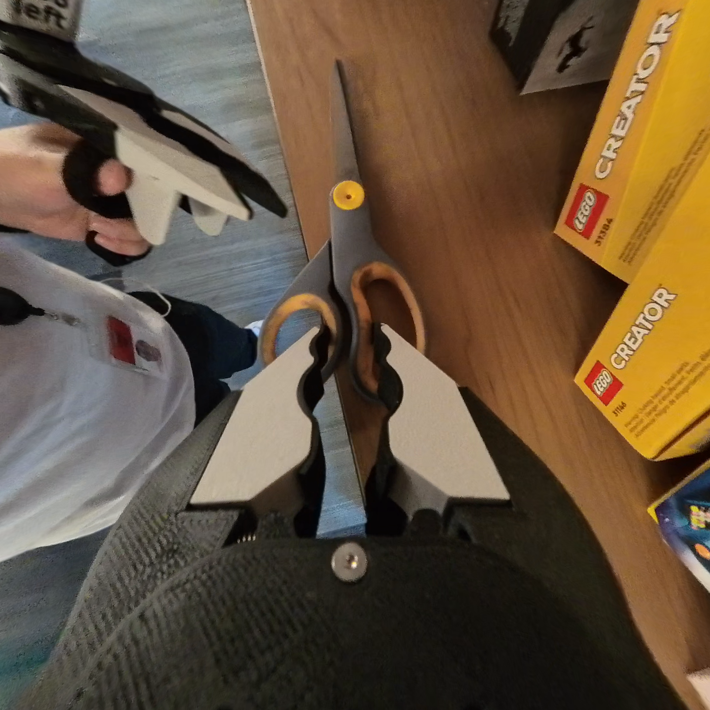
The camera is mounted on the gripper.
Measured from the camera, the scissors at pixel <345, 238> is 5.9 in away.
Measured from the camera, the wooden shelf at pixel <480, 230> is 6.7 in away.
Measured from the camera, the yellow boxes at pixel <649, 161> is 4.5 in away.
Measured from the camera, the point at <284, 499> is 2.7 in away.
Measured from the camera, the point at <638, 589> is 5.2 in away.
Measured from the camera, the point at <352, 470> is 49.7 in away.
